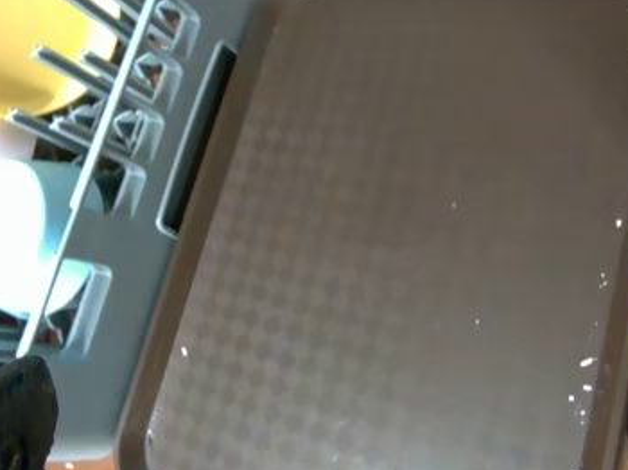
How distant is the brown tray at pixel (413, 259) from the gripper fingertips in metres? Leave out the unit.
0.269
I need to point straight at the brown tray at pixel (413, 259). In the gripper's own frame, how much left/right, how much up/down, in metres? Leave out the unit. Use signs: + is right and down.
0.047, 0.113
